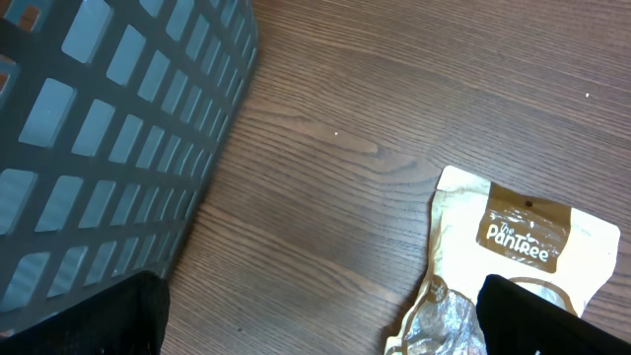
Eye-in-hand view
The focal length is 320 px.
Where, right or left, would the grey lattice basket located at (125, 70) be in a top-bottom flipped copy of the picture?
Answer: left
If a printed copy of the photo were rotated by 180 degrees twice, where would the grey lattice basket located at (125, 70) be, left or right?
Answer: left
